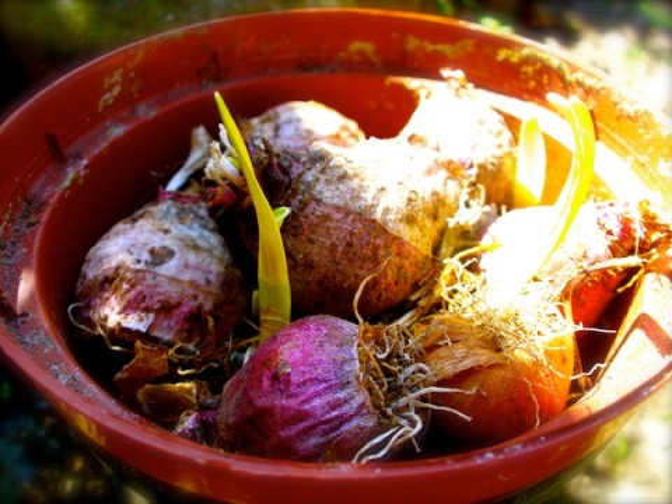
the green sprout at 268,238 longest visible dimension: 8.0 cm
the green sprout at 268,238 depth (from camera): 34.3 cm
